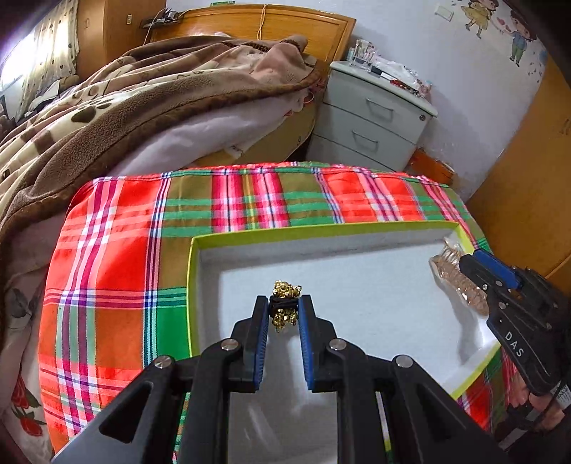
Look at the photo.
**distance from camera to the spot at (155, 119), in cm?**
The spot at (155, 119) sits about 27 centimetres away.

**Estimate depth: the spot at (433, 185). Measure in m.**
It's about 0.29 metres away.

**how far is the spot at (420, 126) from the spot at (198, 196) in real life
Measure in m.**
Best guess: 0.77 metres.

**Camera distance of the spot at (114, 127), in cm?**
Maybe 23 centimetres.

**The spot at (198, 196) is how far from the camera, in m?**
Close to 0.18 metres.

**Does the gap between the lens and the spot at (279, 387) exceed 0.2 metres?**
nope

